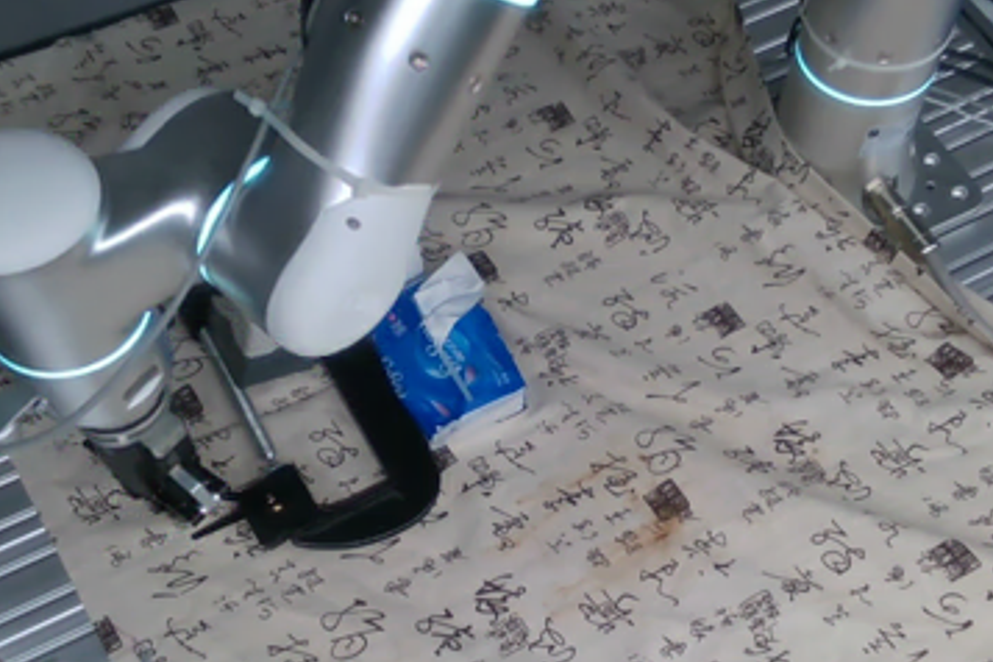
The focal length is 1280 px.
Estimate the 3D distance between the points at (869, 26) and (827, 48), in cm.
5.1
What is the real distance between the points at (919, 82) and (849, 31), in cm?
9.3
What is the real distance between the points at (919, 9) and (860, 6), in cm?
4.5
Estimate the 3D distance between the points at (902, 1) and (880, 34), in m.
0.038
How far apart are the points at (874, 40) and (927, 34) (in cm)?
4.2
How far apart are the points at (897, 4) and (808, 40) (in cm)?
10.6
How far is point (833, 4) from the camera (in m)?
1.037
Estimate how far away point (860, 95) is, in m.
1.091
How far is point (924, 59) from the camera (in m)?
1.063
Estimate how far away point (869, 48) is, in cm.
104.4
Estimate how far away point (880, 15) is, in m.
1.013
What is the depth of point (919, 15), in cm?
100.9
